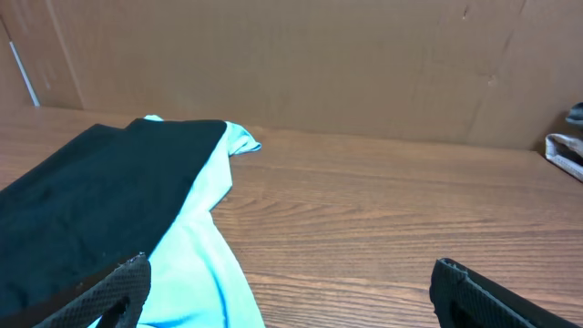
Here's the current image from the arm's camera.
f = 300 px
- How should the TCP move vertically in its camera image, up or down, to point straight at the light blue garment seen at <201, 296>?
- Down, in its own frame.
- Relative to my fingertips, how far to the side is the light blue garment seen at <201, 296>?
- Approximately 8.1cm to the left.
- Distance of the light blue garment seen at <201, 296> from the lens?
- It's 26.2cm away.
